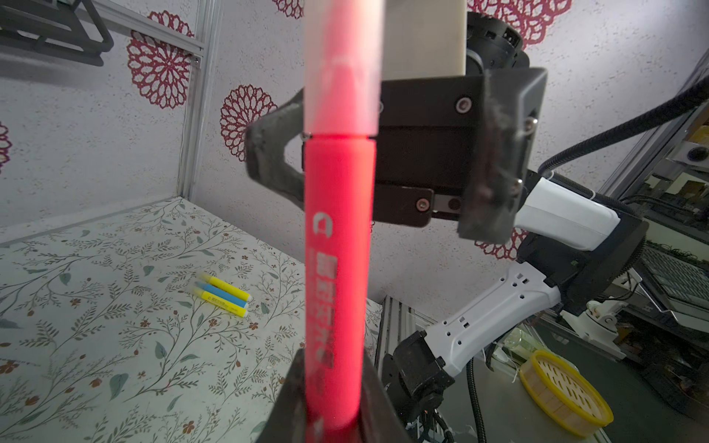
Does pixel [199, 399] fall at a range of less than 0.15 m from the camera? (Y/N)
N.
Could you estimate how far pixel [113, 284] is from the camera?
46.3 cm.
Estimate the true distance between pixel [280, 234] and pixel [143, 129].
44.7 cm.
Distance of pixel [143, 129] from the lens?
64.5 cm.
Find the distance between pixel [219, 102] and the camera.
73.5 cm.
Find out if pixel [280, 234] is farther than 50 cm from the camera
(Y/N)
Y.
